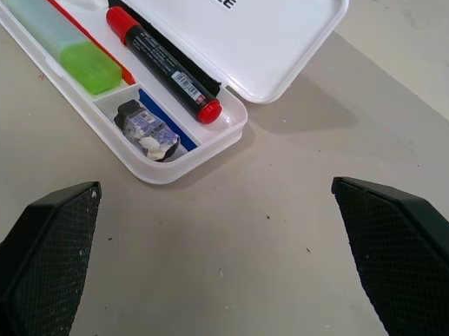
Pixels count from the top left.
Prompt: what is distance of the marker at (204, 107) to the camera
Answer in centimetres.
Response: 22.9 centimetres.

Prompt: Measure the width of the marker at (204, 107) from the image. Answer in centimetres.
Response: Close to 1.8 centimetres.

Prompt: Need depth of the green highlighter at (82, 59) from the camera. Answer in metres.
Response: About 0.229 metres.

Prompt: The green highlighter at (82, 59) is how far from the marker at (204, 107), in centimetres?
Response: Roughly 8.7 centimetres in a straight line.

